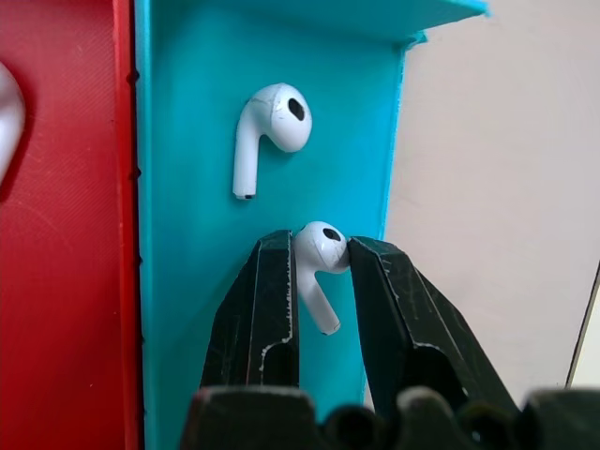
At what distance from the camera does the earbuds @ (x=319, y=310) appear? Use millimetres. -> Approximately 104 millimetres.
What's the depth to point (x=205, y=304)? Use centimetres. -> 10.0 centimetres from the camera.
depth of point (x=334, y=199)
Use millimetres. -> 113 millimetres from the camera.
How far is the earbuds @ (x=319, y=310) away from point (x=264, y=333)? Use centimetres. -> The distance is about 4.6 centimetres.
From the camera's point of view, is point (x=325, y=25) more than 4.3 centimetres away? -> yes
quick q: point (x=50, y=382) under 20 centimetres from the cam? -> yes
